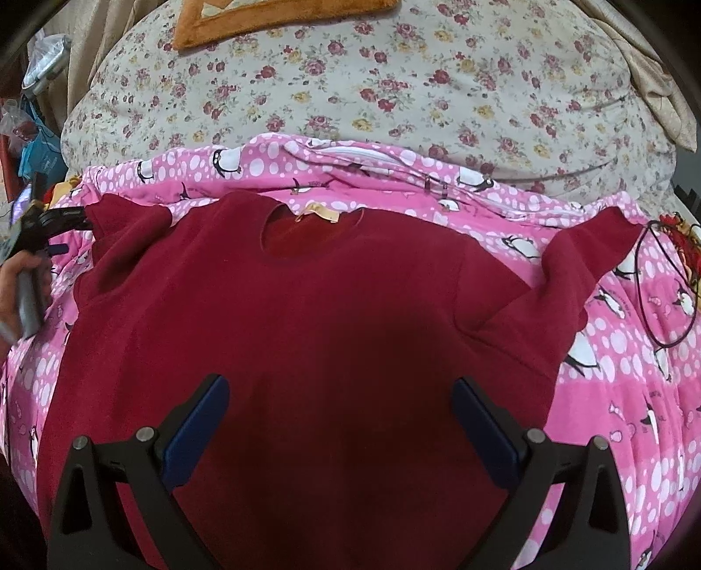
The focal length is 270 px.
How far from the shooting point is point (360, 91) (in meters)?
0.287

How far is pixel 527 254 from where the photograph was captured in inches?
9.37

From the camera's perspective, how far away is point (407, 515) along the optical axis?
0.279 ft

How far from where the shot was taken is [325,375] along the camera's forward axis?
0.130 metres

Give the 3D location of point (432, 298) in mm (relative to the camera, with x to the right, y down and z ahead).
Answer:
(56, -1, 153)

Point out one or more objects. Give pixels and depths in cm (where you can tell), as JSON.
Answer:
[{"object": "orange-edged cushion", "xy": [280, 22]}, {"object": "floral bedsheet", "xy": [394, 88], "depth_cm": 28.1}, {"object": "pink penguin-print blanket", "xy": [614, 394]}, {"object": "thin dark cord", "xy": [638, 286]}]

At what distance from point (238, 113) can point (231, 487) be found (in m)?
0.442

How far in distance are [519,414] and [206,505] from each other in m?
0.156

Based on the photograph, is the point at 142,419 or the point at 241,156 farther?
the point at 241,156

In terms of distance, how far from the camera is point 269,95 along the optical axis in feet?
1.001

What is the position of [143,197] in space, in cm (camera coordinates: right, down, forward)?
(-34.9, -18.3, 36.1)

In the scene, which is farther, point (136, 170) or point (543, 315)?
point (136, 170)

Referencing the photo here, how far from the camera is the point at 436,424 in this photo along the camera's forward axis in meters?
0.107

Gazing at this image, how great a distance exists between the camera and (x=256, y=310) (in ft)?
0.539

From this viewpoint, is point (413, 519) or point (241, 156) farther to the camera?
point (241, 156)

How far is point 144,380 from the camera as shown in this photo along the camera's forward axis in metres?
0.138

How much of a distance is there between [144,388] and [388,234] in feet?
0.720

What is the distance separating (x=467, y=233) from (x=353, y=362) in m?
0.205
